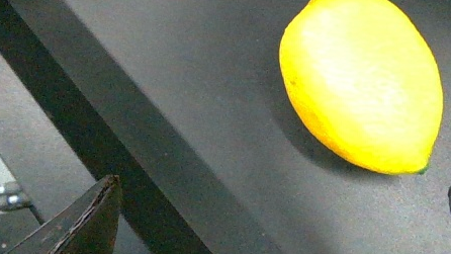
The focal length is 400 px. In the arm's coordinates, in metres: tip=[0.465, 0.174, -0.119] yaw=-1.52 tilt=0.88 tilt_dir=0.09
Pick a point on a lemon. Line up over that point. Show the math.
Lemon: at (360, 71)
Going straight down, the gripper lands at: (272, 220)
Error right in the image ≈ 0.033 m
Error up in the image ≈ 0.051 m
Image right, in the arm's axes = (cos(yaw), sin(yaw)) = (cos(-1.52), sin(-1.52)) = (0.051, -0.999)
Image up, in the arm's axes = (-sin(yaw), cos(yaw)) = (0.999, 0.051)
Move = error right × image right + error up × image up = 0.033 × (0.051, -0.999) + 0.051 × (0.999, 0.051) = (0.053, -0.030) m
New position = tip + move = (0.465, 0.174) + (0.053, -0.030) = (0.518, 0.144) m
Length of the move = √(0.053² + (-0.030)²) = 0.061 m
Lined up before moving (within 0.02 m)? 0.061 ≥ 0.02, so no
